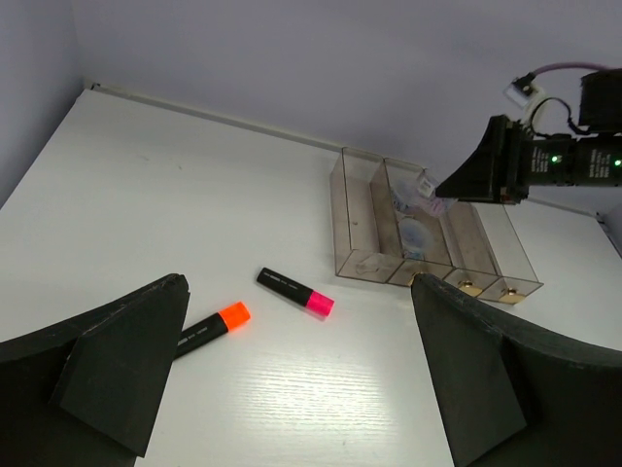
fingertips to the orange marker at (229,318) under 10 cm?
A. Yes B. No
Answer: B
